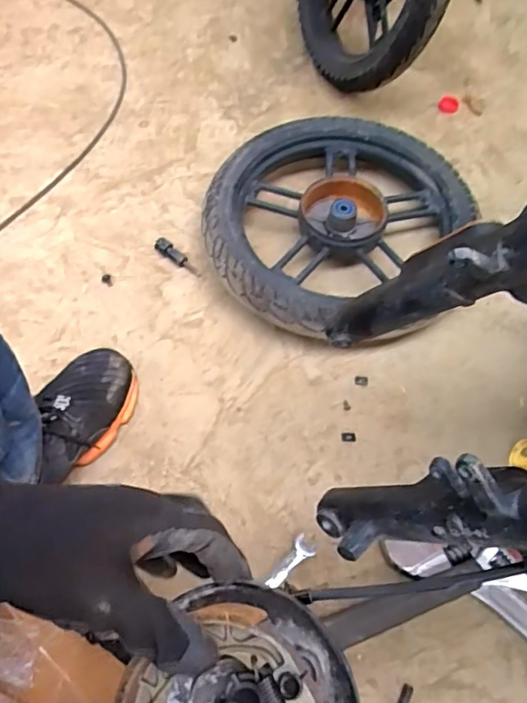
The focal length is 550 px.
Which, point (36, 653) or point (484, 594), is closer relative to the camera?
point (36, 653)

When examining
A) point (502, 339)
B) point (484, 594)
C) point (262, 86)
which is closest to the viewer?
point (484, 594)

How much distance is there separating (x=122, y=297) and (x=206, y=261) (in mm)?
129

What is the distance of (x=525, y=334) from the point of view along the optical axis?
743 mm

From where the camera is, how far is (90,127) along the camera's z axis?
0.933 meters

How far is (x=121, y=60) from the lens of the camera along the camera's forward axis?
102.5cm

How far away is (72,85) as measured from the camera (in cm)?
99.5

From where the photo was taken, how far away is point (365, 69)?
2.870ft

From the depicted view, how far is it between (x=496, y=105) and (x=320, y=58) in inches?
12.77

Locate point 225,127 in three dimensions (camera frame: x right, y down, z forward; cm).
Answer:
(-6.5, -38.2, 94.1)

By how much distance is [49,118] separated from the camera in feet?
3.135

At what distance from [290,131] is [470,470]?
2.265 ft

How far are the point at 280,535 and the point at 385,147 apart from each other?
58.5cm

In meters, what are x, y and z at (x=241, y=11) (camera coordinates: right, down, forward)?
(-0.045, -0.698, 1.133)

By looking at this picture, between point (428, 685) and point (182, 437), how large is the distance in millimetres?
367

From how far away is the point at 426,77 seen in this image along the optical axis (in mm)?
998

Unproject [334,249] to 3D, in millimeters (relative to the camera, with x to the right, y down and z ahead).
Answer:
(98, -140, 752)

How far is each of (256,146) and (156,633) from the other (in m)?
0.710

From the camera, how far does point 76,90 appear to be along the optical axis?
3.241 ft

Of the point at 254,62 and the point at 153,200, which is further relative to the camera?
the point at 254,62

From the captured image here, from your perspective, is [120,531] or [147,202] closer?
[120,531]

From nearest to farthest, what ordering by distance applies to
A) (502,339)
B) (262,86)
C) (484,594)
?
(484,594) → (502,339) → (262,86)

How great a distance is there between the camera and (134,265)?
796 millimetres
